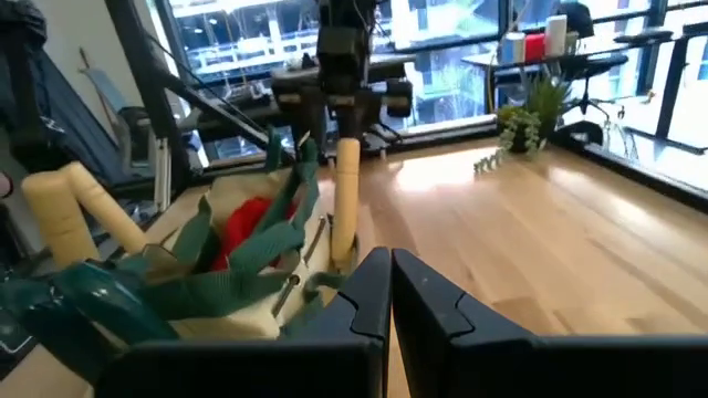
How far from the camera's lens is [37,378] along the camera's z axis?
0.998 ft

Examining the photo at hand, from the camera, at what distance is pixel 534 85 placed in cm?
61.8

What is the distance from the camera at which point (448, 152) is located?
2.345 feet

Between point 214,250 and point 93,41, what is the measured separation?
3.60 metres

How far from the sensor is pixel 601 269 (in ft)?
1.13

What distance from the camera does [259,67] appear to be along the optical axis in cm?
349.0

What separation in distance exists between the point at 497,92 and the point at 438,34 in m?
1.20

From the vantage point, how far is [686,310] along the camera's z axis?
0.947 feet

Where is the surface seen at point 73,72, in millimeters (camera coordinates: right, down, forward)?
(-2248, -985, 2752)

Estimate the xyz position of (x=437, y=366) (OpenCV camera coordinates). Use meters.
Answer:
(0.013, 0.030, 0.063)

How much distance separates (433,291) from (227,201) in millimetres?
266

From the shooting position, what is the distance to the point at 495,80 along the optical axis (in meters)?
2.79

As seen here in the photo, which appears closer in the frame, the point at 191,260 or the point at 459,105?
the point at 191,260

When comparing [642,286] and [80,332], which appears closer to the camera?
[80,332]

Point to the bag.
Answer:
[261,290]

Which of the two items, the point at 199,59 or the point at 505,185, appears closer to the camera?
the point at 505,185

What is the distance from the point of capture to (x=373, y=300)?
7.1 centimetres

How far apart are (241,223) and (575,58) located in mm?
2781
